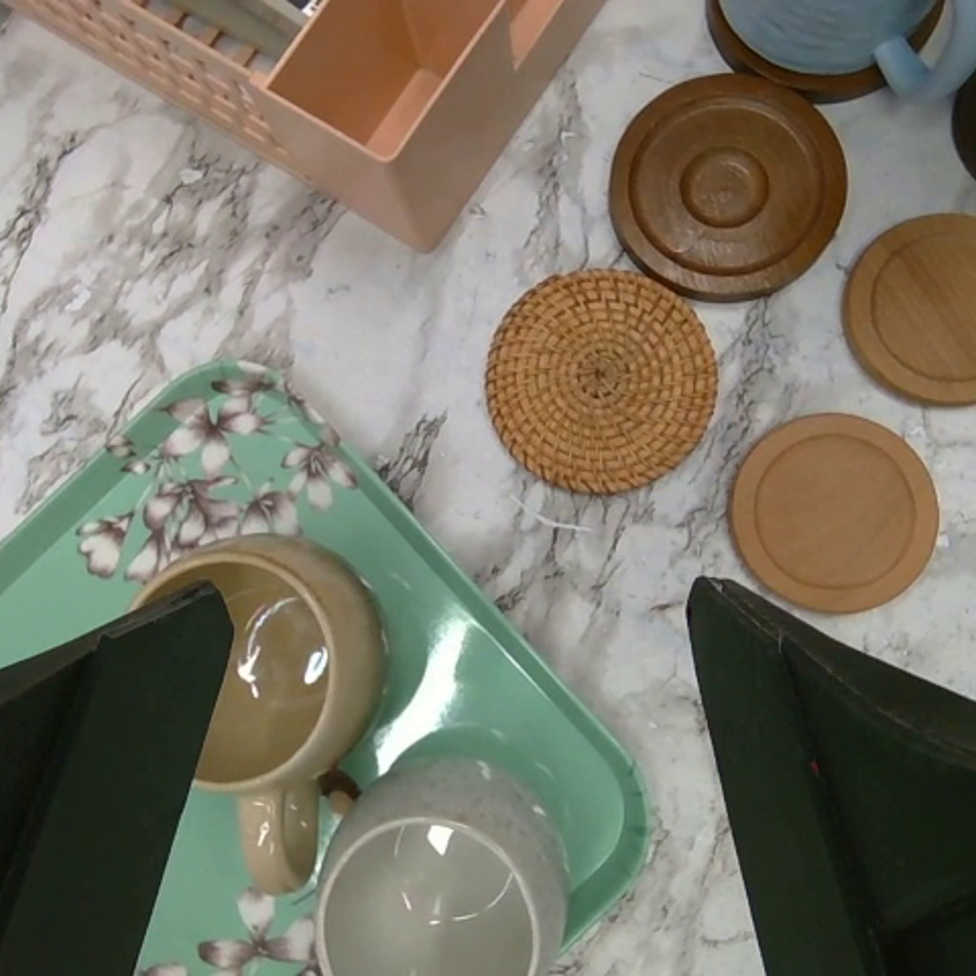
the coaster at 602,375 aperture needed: 11cm
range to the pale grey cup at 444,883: 35cm
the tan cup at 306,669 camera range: 36cm
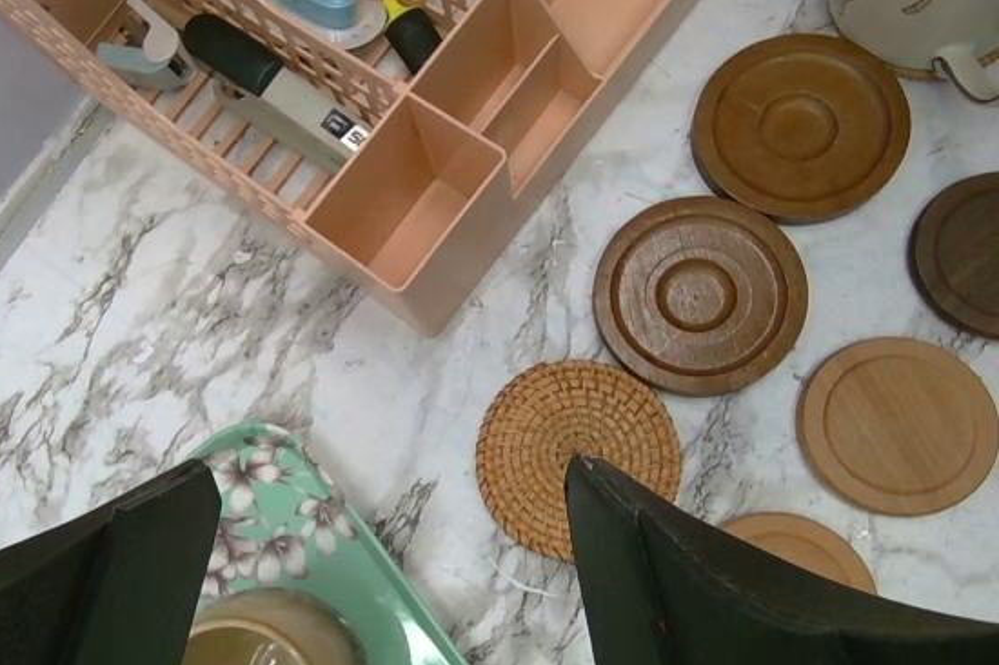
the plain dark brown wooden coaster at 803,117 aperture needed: 11cm
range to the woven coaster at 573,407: 38cm
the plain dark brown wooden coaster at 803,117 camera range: 39cm
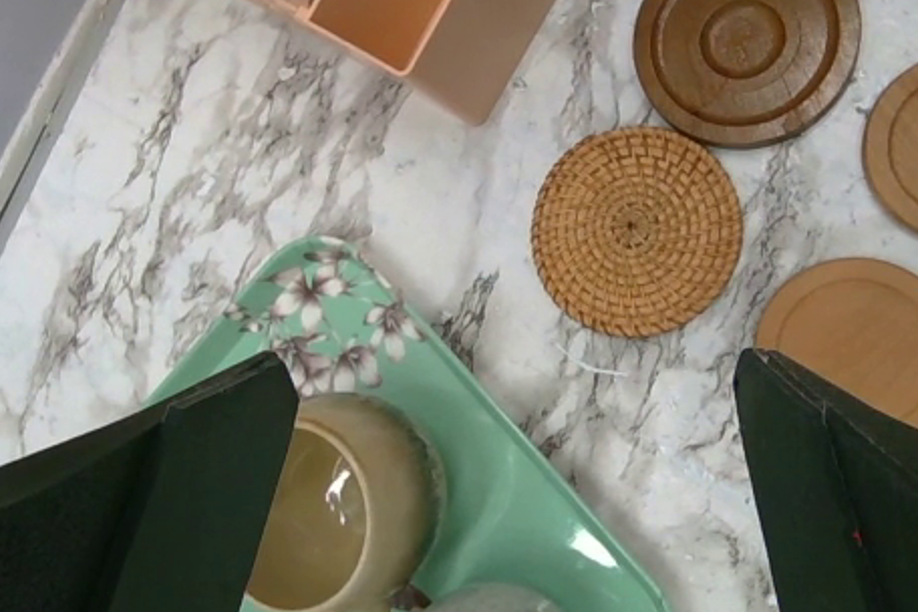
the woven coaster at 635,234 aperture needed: 11cm
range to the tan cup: 41cm
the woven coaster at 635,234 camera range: 40cm
